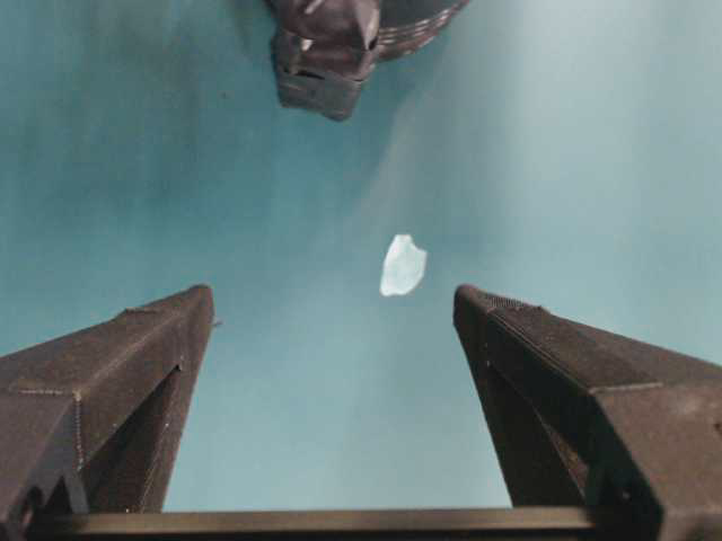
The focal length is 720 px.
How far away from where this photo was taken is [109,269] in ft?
0.670

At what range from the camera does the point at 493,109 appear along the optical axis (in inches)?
8.46

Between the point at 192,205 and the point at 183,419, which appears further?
the point at 192,205

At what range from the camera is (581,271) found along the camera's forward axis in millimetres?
213

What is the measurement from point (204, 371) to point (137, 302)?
2.7cm

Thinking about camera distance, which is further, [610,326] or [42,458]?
[610,326]

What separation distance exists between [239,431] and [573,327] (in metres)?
0.110

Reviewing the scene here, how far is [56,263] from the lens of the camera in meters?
0.203

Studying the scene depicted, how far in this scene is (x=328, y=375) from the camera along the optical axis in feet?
0.676

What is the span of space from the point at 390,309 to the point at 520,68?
3.27 inches

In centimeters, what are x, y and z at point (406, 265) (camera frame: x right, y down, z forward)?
(1.7, 0.0, 21.0)

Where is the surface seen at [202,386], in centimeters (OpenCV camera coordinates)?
(-4.1, 3.4, 20.4)

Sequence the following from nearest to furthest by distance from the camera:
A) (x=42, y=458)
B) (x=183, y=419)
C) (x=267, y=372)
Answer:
(x=42, y=458) → (x=183, y=419) → (x=267, y=372)

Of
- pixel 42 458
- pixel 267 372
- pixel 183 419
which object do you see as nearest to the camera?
pixel 42 458

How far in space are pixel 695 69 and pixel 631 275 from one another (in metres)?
0.068

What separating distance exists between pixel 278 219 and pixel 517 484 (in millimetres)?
107

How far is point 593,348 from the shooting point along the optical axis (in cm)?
11.4

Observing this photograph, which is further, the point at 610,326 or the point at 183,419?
the point at 610,326

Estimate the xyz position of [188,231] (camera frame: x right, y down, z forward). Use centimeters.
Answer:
(-4.6, -1.0, 20.7)

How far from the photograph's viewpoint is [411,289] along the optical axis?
0.209 meters

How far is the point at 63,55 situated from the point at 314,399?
0.123m

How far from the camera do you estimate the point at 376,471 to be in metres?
0.205

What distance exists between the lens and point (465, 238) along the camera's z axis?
212 millimetres
